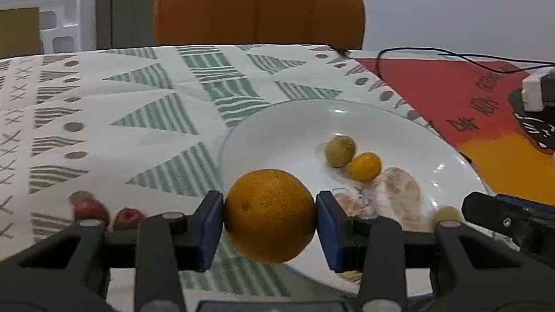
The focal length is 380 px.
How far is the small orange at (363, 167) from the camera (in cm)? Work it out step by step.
Real size ≈ 2.8 cm
Opposite edges: (350, 178), (378, 157)
Apparent size = sqrt((378 - 350)^2 + (178 - 157)^2) = 35 px
Distance from the camera = focal length * real size / apparent size = 380 * 2.8 / 35 = 30.4 cm
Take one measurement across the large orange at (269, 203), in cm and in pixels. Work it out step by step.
Real size ≈ 3.6 cm
Opposite edges: (269, 169), (269, 262)
Apparent size = 262 - 169 = 93 px
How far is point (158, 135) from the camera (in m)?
0.32
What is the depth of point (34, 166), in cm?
25.0
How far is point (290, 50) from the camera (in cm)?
53.8
